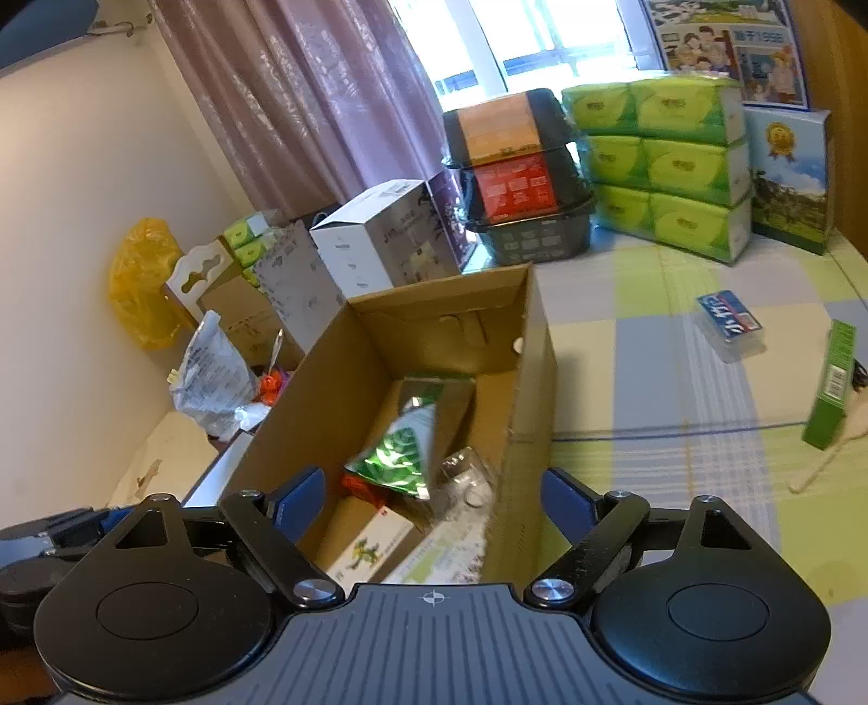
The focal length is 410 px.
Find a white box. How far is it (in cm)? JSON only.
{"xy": [380, 238], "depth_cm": 49.5}
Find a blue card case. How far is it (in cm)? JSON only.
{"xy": [729, 319], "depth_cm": 33.5}
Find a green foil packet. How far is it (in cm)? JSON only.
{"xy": [404, 450], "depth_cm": 34.5}
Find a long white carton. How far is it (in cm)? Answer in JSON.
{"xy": [369, 551], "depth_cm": 31.2}
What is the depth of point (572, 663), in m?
0.041
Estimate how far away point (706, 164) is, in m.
0.366
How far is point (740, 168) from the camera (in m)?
0.359
